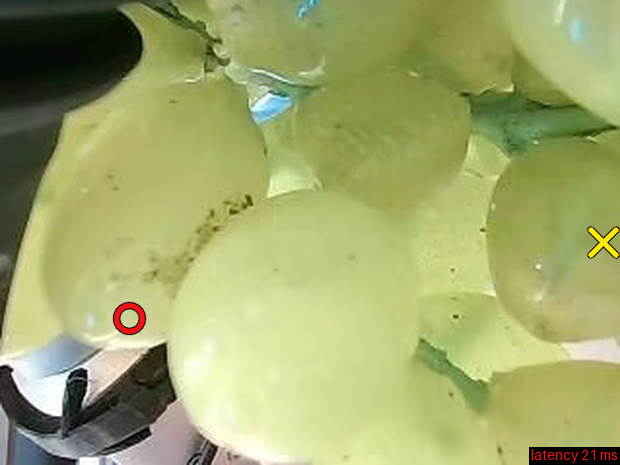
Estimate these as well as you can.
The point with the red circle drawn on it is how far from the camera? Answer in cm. approx. 8.1 centimeters
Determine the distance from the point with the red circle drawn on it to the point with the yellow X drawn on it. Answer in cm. approx. 6.0 centimeters
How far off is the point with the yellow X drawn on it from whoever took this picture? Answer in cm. approx. 7.3 centimeters
